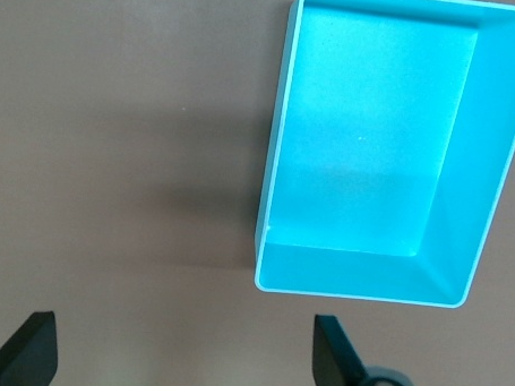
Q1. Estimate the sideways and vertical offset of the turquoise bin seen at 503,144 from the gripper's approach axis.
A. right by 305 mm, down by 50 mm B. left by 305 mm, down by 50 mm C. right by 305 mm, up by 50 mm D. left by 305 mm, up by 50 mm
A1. C.

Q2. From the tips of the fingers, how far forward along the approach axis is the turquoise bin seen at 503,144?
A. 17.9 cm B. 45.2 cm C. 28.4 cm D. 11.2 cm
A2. C.

